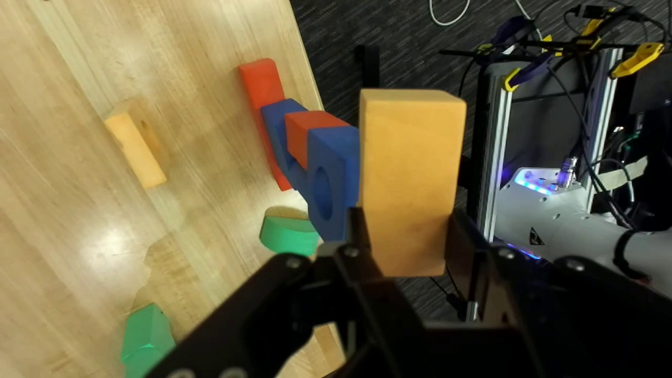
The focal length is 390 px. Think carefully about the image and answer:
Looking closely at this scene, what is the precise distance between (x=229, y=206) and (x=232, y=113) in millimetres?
120

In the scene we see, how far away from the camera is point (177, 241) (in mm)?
493

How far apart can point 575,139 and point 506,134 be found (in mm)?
185

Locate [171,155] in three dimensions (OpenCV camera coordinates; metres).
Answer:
(-0.193, -0.040, 0.452)

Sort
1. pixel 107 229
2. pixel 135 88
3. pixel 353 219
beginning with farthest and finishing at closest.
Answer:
pixel 107 229, pixel 135 88, pixel 353 219

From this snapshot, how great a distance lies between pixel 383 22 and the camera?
1.49 meters

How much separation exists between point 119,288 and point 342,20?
4.069 ft

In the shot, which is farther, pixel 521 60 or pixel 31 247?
pixel 521 60

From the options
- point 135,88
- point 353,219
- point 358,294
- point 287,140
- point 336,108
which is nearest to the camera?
point 358,294

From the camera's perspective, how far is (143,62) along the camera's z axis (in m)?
0.41

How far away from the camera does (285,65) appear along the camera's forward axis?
45.4cm

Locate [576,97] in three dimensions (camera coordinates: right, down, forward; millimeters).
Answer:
(475, -181, 762)

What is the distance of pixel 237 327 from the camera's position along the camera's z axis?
89 mm

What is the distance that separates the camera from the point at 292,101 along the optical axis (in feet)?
1.35

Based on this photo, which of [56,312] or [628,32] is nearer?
[56,312]

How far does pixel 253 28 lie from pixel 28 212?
1.056 feet

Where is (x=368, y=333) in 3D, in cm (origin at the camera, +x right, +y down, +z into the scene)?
(0.7, 3.3, 8.7)

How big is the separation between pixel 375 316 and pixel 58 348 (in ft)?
1.87

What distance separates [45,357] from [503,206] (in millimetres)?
793

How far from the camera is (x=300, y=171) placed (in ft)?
1.14

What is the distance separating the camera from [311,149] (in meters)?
0.28

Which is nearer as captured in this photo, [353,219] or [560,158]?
[353,219]

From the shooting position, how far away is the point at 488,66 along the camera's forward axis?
72.3cm
